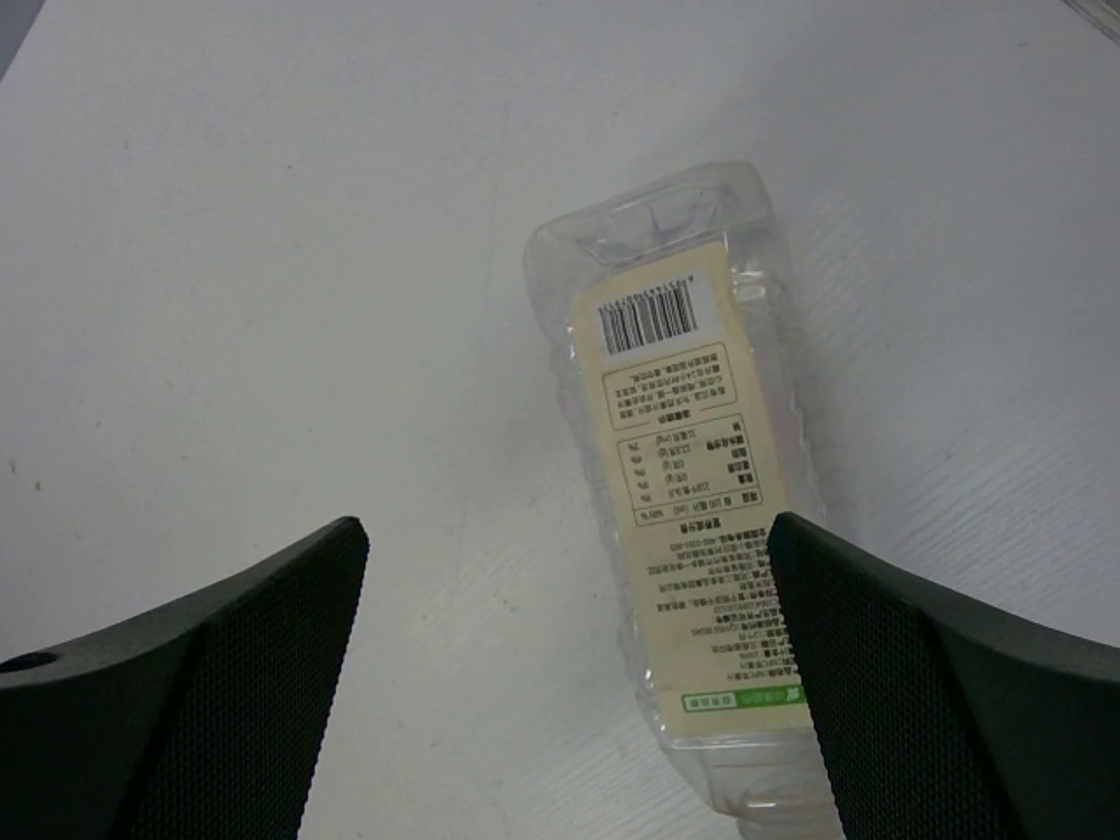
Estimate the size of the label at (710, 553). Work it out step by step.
Actual span ≈ 13.5 cm
Endpoints: (646, 267), (751, 731)
Span in pixels = sqrt((751 - 646)^2 + (731 - 267)^2) = 476 px
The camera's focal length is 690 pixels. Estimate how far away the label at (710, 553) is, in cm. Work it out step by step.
Distance = focal length * actual span / span in pixels = 690 * 13.5 / 476 = 19.6 cm
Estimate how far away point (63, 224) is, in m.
0.413
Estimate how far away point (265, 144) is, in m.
0.352
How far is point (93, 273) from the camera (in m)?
0.404
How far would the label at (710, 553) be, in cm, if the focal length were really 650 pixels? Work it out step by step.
Distance = focal length * actual span / span in pixels = 650 * 13.5 / 476 = 18.4 cm
